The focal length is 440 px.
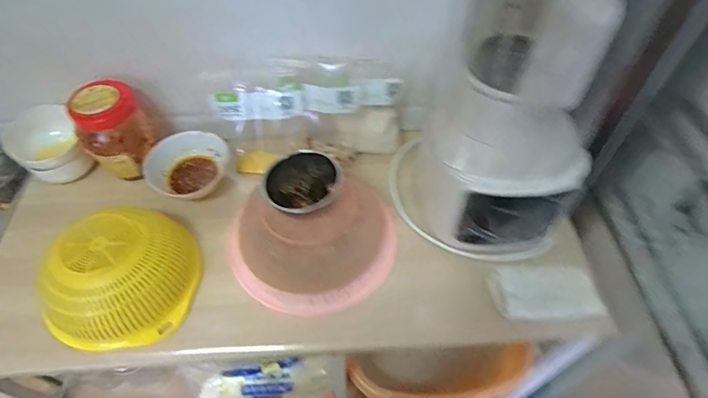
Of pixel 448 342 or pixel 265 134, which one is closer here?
pixel 448 342

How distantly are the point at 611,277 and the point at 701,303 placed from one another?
0.364 ft

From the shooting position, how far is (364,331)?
0.596 meters

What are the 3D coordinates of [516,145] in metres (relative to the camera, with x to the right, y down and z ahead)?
(0.189, -0.063, 0.510)

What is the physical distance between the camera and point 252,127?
71.4cm

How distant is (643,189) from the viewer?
1.960 feet

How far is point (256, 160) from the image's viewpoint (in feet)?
2.503

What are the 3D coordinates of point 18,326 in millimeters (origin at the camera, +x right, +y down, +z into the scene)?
(-460, 175, 599)

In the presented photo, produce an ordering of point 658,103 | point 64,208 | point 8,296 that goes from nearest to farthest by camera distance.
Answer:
point 658,103, point 8,296, point 64,208

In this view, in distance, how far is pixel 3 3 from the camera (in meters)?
0.624

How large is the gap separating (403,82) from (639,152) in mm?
351

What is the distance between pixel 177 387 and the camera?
0.809 metres

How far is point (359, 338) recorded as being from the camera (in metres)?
0.590

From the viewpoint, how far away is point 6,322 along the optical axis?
603 millimetres

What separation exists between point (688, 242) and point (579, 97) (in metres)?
0.303

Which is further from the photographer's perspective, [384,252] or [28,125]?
[28,125]

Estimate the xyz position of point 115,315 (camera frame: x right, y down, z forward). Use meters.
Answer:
(-0.299, 0.145, 0.547)

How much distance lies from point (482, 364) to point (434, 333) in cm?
27.6

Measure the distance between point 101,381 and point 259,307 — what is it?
1.353 feet

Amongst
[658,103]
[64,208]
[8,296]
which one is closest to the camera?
[658,103]

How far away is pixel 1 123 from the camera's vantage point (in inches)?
30.23

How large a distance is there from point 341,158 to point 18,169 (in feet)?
1.812

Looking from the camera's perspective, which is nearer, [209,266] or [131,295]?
[131,295]
